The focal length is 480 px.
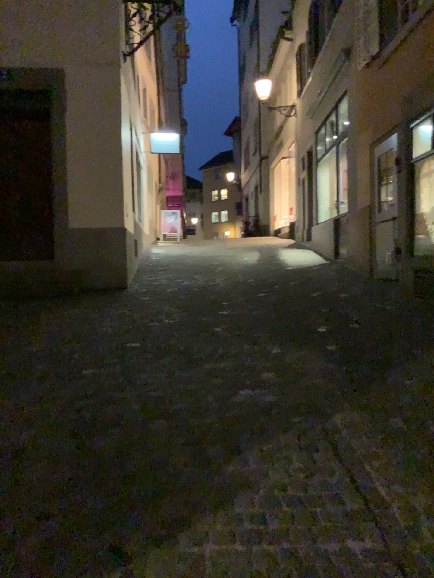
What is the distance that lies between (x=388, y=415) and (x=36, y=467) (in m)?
1.99

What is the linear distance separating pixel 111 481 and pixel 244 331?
2622mm

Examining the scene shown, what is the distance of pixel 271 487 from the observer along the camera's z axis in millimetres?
2148

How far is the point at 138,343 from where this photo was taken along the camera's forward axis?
4.20m

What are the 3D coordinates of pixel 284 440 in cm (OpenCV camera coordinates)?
(37, 86, 259)

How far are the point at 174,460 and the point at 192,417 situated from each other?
48 centimetres

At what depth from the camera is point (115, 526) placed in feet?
6.16

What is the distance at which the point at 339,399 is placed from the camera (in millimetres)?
3117

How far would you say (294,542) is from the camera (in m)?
1.81

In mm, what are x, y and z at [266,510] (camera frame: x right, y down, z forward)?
(211, 950, 1989)

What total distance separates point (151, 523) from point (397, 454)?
131 centimetres

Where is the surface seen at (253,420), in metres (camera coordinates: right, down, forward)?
(0.22, 0.81, 2.82)

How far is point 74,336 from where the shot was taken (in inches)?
171

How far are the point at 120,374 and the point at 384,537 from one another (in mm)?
2136

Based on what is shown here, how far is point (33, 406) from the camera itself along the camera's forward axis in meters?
2.92

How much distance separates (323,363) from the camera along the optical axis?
12.5 ft

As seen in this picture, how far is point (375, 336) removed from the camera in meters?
4.42
